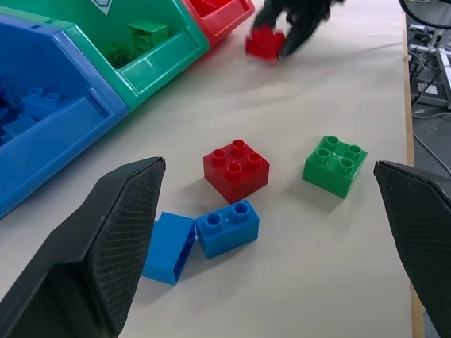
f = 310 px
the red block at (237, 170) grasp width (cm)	3.8
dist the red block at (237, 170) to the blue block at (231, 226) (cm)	4.3
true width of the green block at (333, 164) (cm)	3.2
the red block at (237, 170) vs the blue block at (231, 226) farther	red block
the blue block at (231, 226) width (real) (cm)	2.3
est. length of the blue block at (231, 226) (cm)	3.4
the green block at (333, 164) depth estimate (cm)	21.0
